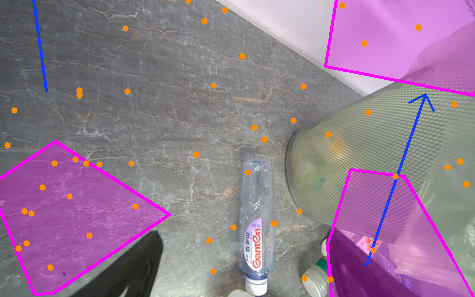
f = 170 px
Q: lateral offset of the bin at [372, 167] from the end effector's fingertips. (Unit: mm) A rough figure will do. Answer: 170 mm right.
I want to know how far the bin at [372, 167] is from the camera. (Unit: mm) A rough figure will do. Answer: 213 mm.
